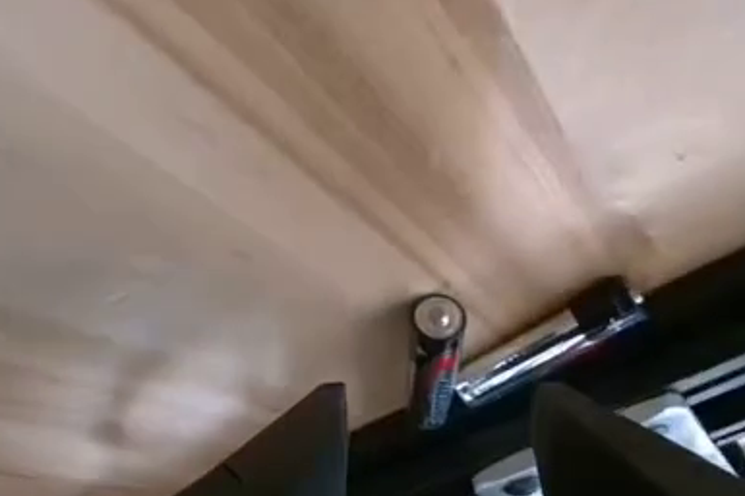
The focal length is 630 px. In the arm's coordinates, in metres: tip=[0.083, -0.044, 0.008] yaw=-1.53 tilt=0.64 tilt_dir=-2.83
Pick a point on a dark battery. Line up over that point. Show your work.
Dark battery: at (434, 355)
Spot straight below the gripper: (425, 320)
Offset right in the image: about 0.002 m
Offset up in the image: about -0.008 m
Image right, in the arm's axes = (cos(yaw), sin(yaw)) = (cos(-1.53), sin(-1.53)) = (0.041, -0.999)
Image up, in the arm's axes = (-sin(yaw), cos(yaw)) = (0.999, 0.041)
Move = offset right * image right + offset up * image up = 0.002 * (0.041, -0.999) + (-0.008) * (0.999, 0.041) = (-0.008, -0.002) m
Goal = tip + move = (0.083, -0.044) + (-0.008, -0.002) = (0.075, -0.046) m
Length of the move = sqrt((-0.008)^2 + (-0.002)^2) = 0.008 m
Lined up to begin with (within 0.02 m)? 0.008 < 0.02, so yes
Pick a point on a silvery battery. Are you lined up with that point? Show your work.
Silvery battery: at (556, 345)
Spot straight below the gripper: (425, 320)
Offset right in the image: about 0.028 m
Offset up in the image: about -0.013 m
Image right, in the arm's axes = (cos(yaw), sin(yaw)) = (cos(-1.53), sin(-1.53)) = (0.041, -0.999)
Image up, in the arm's axes = (-sin(yaw), cos(yaw)) = (0.999, 0.041)
Move = offset right * image right + offset up * image up = 0.028 * (0.041, -0.999) + (-0.013) * (0.999, 0.041) = (-0.012, -0.029) m
Goal = tip + move = (0.083, -0.044) + (-0.012, -0.029) = (0.071, -0.073) m
Length of the move = sqrt((-0.012)^2 + (-0.029)^2) = 0.031 m
Lined up (within 0.02 m)? 0.031 >= 0.02, so no
